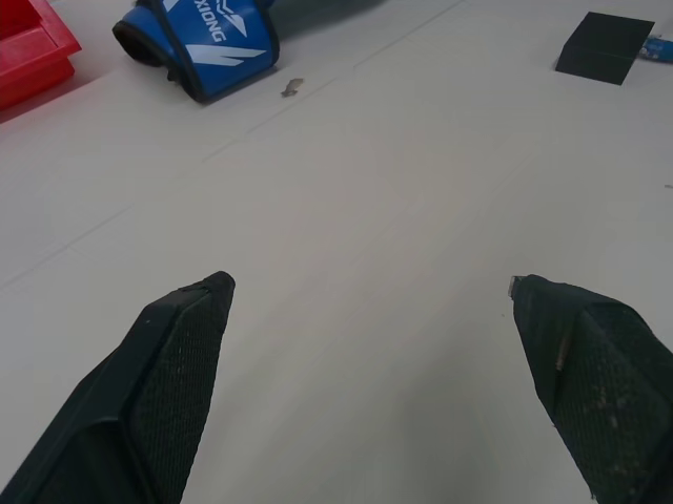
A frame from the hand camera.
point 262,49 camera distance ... 0.329 m
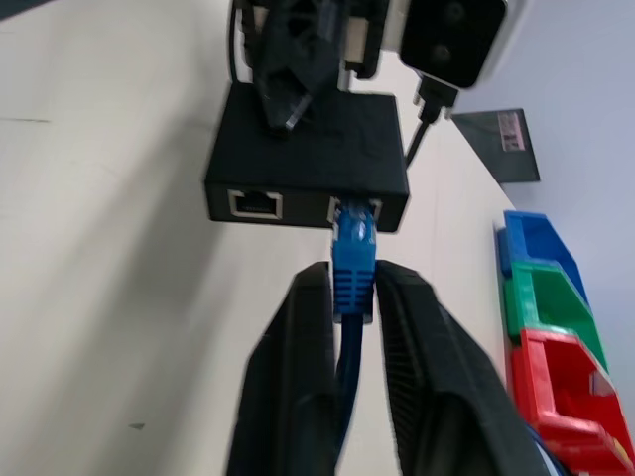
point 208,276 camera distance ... 0.228 m
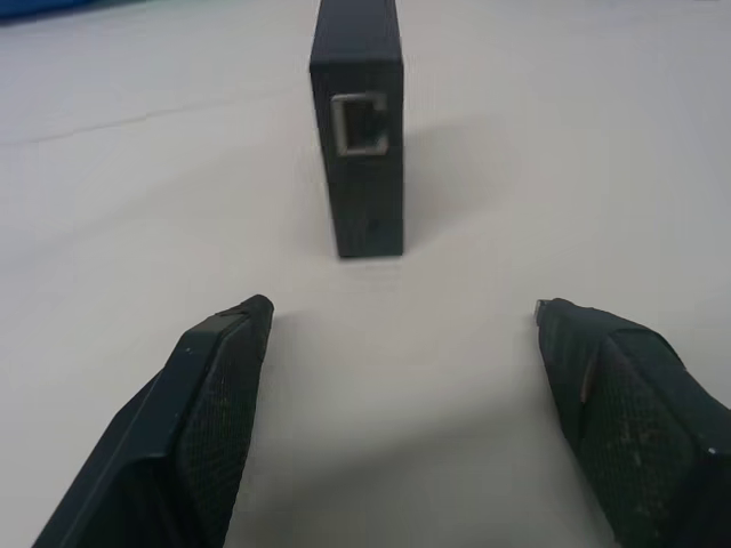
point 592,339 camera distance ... 0.073 m
